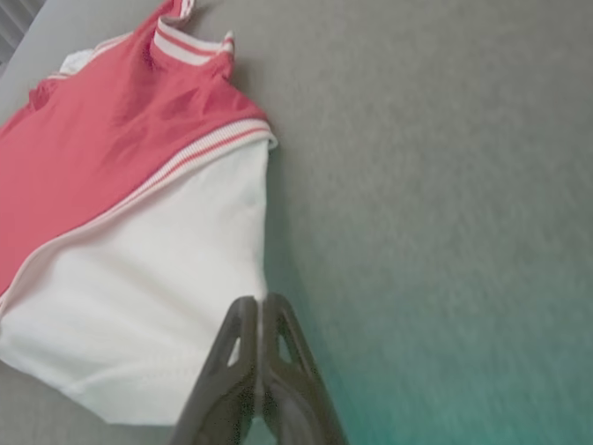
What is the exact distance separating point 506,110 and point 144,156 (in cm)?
15.2

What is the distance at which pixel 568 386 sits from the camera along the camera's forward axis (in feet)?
0.336

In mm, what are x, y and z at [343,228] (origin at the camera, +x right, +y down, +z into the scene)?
(16, 2, 155)

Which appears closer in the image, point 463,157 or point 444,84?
point 463,157

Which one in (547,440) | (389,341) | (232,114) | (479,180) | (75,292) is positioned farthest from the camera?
(232,114)

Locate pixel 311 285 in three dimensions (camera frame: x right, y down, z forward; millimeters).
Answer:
(5, 21, 146)

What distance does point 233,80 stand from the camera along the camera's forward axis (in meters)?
0.247

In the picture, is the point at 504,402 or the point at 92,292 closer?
the point at 504,402

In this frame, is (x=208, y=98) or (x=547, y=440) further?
(x=208, y=98)

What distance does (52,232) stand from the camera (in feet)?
0.684

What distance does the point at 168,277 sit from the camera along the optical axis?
0.154m

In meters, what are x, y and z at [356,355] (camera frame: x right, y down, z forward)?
(0.018, 0.039, 0.126)

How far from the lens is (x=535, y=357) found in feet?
0.359

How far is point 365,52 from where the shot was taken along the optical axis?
211 millimetres

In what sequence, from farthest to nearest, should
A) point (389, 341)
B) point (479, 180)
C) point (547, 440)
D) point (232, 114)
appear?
1. point (232, 114)
2. point (479, 180)
3. point (389, 341)
4. point (547, 440)

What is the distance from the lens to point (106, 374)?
0.472 ft

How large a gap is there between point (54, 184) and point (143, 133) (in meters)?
0.069

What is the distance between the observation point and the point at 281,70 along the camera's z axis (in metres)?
0.231

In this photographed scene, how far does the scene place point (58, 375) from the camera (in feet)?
0.508

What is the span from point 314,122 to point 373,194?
0.052m

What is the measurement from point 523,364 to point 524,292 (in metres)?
0.020

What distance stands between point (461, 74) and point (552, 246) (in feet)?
0.268

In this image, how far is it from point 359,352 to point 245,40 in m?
0.213
